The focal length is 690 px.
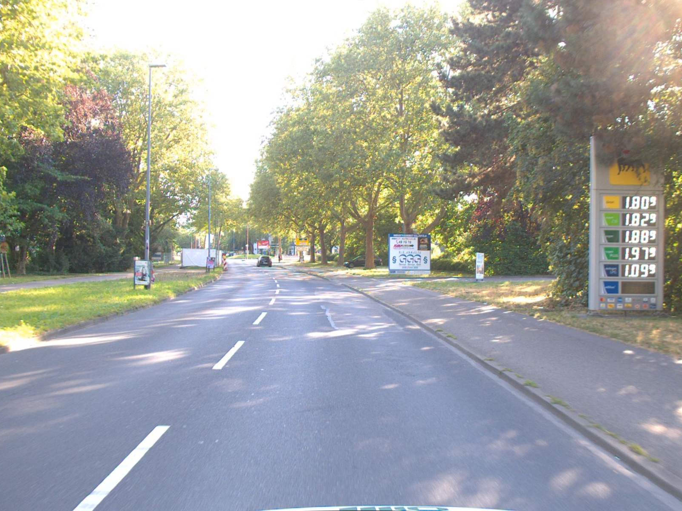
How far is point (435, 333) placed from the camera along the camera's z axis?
14.5 metres

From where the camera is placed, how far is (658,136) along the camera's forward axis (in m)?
15.5

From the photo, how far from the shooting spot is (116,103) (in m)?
54.7

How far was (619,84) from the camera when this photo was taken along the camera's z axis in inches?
481

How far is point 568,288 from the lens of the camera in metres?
21.4

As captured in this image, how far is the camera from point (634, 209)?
1629cm

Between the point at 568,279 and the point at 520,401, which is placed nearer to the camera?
the point at 520,401

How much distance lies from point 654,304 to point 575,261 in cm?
394

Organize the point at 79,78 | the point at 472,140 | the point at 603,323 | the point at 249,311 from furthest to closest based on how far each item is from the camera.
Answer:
the point at 472,140, the point at 79,78, the point at 249,311, the point at 603,323

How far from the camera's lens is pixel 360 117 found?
162ft

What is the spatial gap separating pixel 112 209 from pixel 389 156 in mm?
24347

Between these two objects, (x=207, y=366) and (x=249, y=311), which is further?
(x=249, y=311)

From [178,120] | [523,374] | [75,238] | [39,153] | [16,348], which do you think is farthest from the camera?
[178,120]

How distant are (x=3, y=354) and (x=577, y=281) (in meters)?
15.4

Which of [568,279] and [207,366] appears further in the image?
[568,279]

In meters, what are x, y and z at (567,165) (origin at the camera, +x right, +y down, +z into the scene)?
(6.52, -2.49, 19.67)

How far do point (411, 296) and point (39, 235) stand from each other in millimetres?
31665

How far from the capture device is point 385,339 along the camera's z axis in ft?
42.7

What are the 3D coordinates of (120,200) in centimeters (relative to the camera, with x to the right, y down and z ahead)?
(-1754, -417, 5534)

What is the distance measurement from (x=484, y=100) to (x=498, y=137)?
1822mm

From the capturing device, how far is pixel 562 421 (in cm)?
672

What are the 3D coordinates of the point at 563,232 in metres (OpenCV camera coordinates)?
(7.05, -0.70, 21.64)

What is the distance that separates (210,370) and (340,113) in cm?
4306
